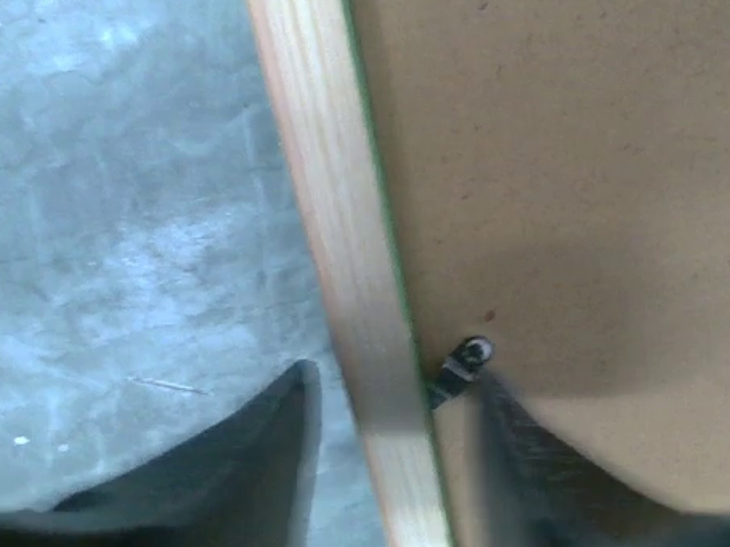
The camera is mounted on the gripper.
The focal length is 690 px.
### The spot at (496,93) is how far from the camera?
Maybe 12.8 centimeters.

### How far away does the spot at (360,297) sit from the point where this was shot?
Estimated at 12.9 centimeters.

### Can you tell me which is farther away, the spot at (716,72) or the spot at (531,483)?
The spot at (716,72), I'd say.

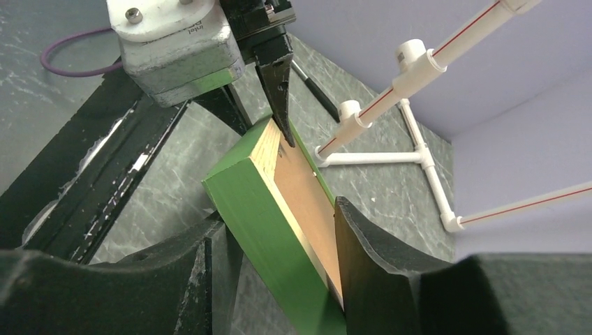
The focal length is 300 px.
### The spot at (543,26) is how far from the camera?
Maybe 63.2 centimeters.

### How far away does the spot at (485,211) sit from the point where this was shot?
Estimated at 68.4 centimeters.

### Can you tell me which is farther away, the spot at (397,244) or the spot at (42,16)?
The spot at (42,16), I'd say.

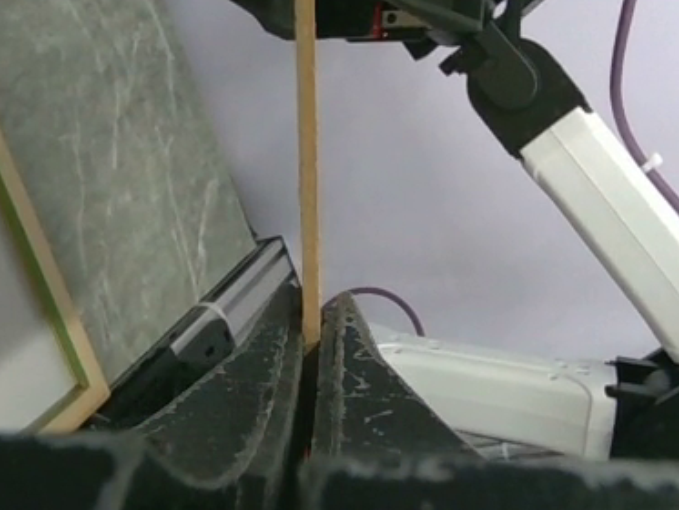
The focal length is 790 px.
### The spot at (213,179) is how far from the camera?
Maybe 79.0 centimeters.

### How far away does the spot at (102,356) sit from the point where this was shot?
Estimated at 57.3 centimeters.

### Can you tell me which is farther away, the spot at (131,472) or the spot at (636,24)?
The spot at (636,24), I'd say.

